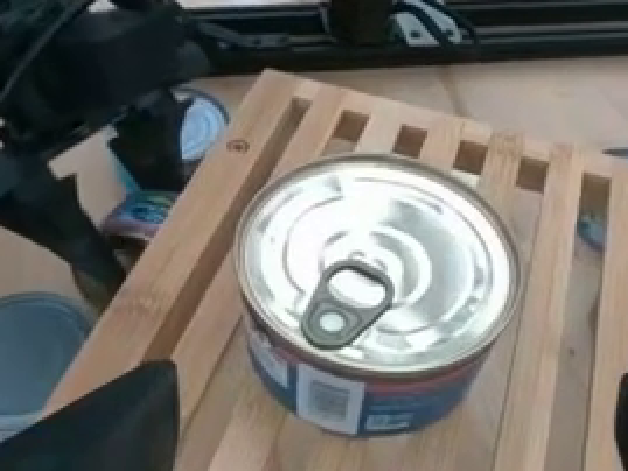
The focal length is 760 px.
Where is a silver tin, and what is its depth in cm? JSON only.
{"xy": [374, 257], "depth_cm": 23.1}
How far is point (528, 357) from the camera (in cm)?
26.1
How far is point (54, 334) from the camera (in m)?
0.412
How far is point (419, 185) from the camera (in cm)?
24.8
